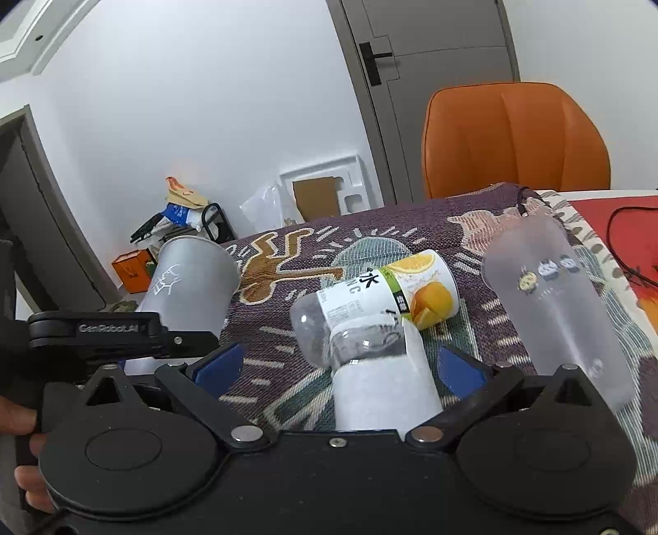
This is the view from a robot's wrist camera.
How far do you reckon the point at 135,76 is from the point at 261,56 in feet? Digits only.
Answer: 2.9
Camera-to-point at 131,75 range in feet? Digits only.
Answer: 4.3
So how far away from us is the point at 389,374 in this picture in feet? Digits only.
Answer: 0.5
